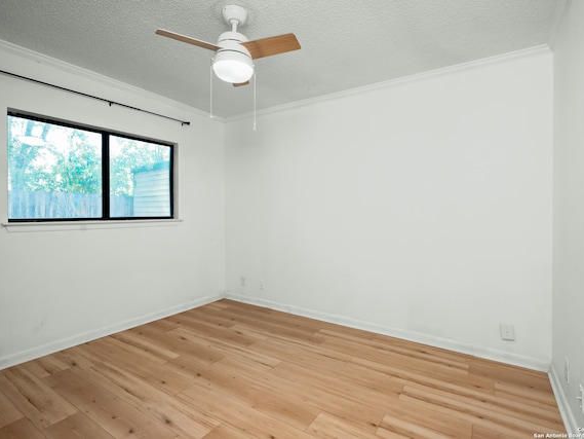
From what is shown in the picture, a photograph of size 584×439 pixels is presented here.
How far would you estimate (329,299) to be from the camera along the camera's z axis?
3497 mm

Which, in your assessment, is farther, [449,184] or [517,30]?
[449,184]

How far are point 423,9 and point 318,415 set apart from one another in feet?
8.80

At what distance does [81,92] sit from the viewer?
2.88m

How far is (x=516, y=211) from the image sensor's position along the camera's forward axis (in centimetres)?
247

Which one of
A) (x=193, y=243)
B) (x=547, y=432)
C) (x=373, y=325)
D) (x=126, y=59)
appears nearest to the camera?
(x=547, y=432)

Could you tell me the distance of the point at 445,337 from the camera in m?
2.79

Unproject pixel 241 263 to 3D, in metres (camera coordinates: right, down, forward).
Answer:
(-0.71, 0.62, 4.25)

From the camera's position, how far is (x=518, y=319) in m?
2.48

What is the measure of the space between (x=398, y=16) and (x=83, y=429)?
10.7 ft

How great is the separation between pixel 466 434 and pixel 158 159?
386 cm

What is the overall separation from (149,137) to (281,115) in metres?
1.60

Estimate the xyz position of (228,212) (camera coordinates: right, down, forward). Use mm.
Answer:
(-928, -104, 4380)

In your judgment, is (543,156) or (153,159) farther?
(153,159)

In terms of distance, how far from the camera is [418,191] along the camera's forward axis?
2920 mm

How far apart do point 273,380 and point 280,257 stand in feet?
5.79

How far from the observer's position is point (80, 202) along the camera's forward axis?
300 centimetres

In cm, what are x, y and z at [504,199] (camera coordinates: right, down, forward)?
(178, -16, 252)

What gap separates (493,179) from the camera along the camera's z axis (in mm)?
2570

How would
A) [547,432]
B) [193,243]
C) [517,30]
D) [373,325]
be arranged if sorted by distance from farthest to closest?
[193,243]
[373,325]
[517,30]
[547,432]

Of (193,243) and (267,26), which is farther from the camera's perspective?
(193,243)

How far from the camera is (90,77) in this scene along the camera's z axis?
2.92 m

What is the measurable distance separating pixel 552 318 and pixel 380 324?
55.5 inches
